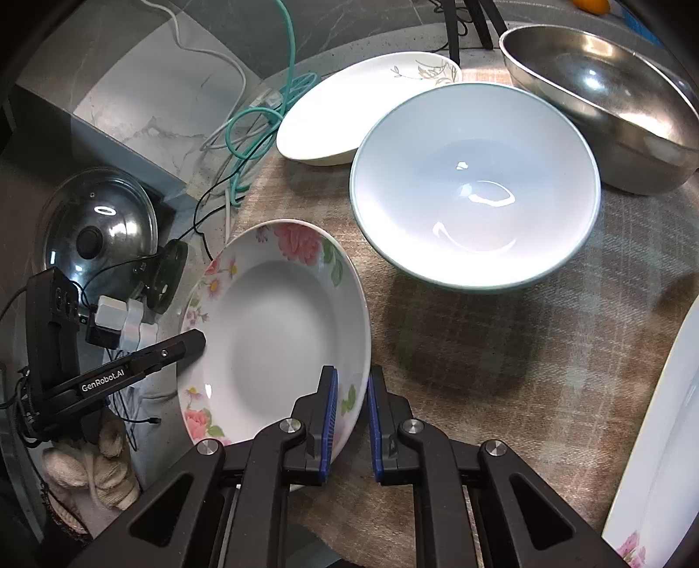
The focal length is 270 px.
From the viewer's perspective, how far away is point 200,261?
1.116 feet

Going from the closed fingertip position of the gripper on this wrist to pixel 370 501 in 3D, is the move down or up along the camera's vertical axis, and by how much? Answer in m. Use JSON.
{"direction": "down", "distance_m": 0.077}

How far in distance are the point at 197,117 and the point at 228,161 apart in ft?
0.364

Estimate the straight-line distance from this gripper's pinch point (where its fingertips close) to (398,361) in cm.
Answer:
2.8

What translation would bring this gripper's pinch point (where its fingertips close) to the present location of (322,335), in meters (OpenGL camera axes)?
(-0.017, 0.018, -0.027)

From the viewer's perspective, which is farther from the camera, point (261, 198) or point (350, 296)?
point (261, 198)

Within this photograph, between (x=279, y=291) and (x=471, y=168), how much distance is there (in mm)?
144

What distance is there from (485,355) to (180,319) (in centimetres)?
37.2

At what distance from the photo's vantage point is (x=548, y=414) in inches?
3.80

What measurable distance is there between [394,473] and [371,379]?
0.046 metres

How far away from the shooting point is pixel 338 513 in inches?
5.09

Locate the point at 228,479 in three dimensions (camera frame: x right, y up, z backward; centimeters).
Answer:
(-3.7, -5.4, -6.4)

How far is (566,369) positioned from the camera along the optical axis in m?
0.097

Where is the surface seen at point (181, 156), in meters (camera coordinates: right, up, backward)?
(-0.288, 0.250, -0.343)

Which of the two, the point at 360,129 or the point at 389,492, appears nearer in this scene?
the point at 389,492

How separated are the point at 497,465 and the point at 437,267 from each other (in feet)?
0.228

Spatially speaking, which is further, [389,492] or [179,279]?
[179,279]

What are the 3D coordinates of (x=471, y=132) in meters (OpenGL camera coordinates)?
(0.063, 0.089, -0.110)

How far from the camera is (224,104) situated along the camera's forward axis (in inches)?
14.53

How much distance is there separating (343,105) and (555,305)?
0.269 meters

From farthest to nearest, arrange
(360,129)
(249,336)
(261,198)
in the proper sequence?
(261,198)
(360,129)
(249,336)

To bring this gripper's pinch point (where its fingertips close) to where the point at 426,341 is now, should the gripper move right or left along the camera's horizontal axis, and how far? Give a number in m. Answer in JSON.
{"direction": "right", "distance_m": 0.039}

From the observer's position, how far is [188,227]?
40.4 centimetres

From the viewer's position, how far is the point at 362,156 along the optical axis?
116mm

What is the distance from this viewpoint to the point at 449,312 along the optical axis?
13.6 cm

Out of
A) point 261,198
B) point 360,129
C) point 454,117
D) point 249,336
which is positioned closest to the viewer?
point 454,117

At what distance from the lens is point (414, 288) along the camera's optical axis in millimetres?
149
